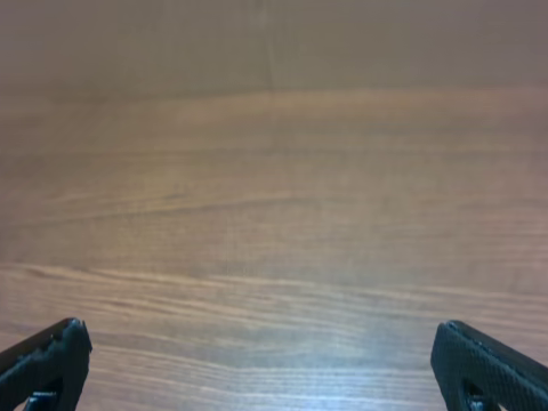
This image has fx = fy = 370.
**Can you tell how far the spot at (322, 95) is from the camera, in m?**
Estimated at 0.617 m.

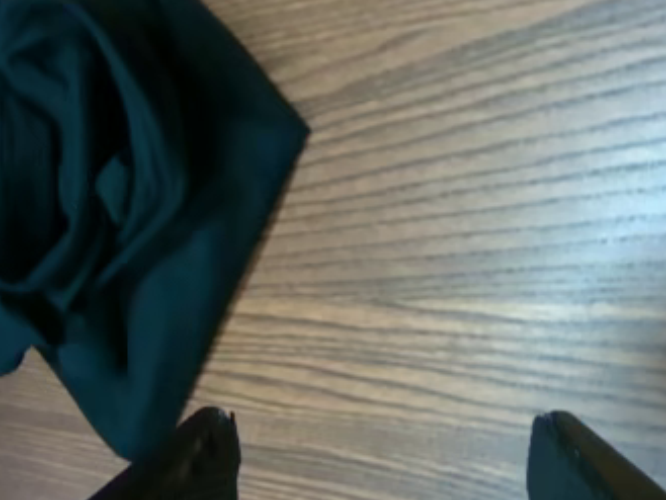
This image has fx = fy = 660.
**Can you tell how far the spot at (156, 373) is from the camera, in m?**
Estimated at 0.353 m.

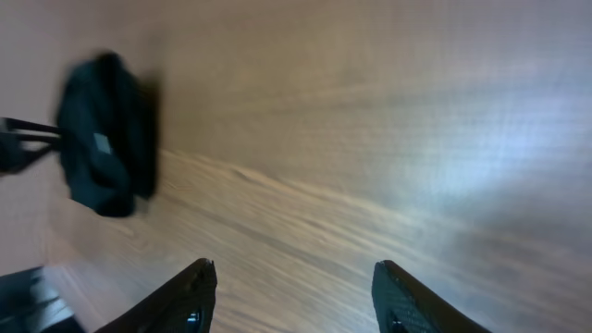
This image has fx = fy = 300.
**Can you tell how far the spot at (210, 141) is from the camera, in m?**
Estimated at 0.430 m.

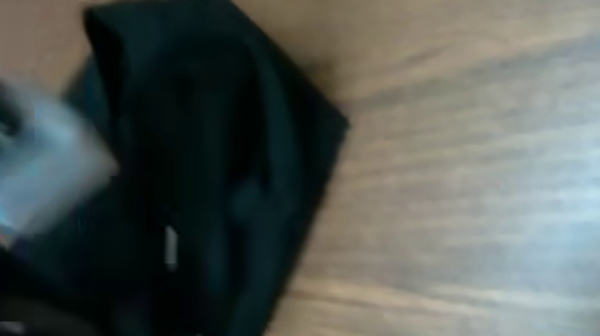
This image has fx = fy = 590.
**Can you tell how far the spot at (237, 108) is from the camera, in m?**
Estimated at 0.302 m.

